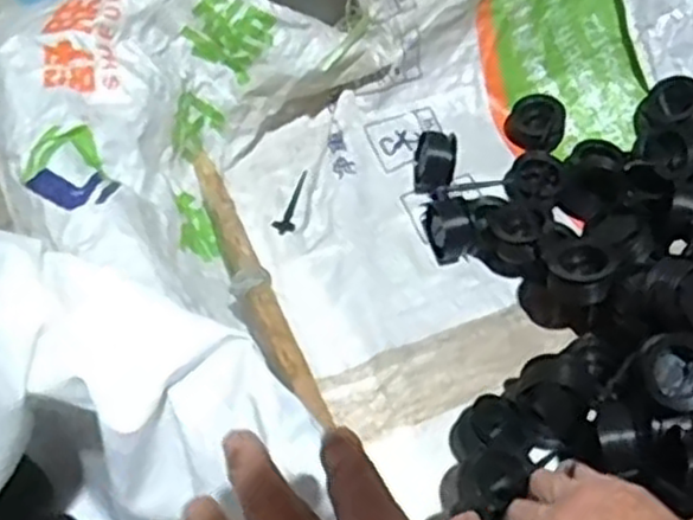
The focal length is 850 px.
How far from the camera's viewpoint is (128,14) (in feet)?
2.454

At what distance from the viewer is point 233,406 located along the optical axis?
1.569 ft

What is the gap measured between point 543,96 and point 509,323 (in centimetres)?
26.8

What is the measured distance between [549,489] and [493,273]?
0.294 m

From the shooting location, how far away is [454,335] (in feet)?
2.530

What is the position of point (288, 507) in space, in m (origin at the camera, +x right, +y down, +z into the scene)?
(-0.019, 0.084, 0.295)

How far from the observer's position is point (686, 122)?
847mm

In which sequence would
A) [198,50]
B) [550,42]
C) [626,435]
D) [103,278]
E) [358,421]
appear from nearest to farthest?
[103,278] → [626,435] → [358,421] → [198,50] → [550,42]

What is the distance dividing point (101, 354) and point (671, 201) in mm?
531

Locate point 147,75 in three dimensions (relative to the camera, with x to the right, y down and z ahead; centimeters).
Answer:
(-17.1, -16.0, 74.9)

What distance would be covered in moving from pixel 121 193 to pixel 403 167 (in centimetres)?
29.6

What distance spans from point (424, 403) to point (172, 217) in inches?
10.27

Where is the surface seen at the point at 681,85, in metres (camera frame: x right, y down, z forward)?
(0.340, -0.177, 0.832)

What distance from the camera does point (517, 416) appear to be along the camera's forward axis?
68.1 cm

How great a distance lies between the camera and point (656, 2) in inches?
33.63

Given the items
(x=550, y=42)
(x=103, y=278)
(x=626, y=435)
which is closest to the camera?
(x=103, y=278)

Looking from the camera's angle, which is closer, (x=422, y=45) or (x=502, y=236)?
(x=502, y=236)

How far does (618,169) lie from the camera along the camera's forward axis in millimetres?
780

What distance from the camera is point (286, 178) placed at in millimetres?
855

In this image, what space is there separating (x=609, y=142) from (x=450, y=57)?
192 millimetres

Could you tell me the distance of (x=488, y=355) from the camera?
2.465 feet

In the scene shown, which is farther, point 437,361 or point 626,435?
point 437,361
